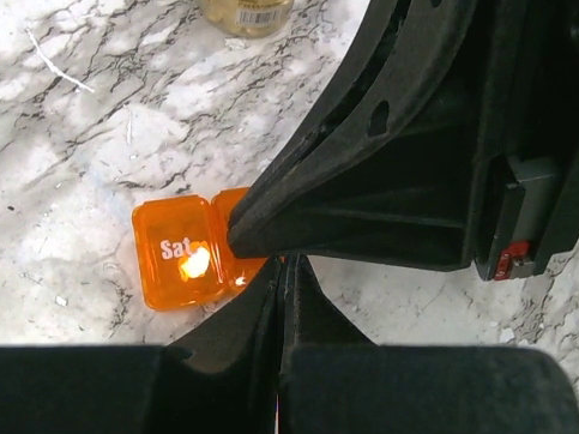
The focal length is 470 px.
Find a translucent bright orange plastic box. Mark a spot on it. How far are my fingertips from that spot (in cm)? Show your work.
Where the fingertips would meet: at (284, 265), depth ≈ 14.9 cm
Translucent bright orange plastic box: at (190, 266), depth ≈ 16.6 cm
Ahead = object depth − fingertip depth = 16.6 − 14.9 = 1.7 cm
Right of the fingertips ≈ -3.4 cm
Down from the fingertips ≈ 0.3 cm
Total distance = √(ahead² + right² + down²) = √(1.7² + (-3.4)² + 0.3²) = 3.8 cm
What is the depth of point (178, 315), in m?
0.18
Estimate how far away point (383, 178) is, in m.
0.14
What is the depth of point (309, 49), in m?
0.24
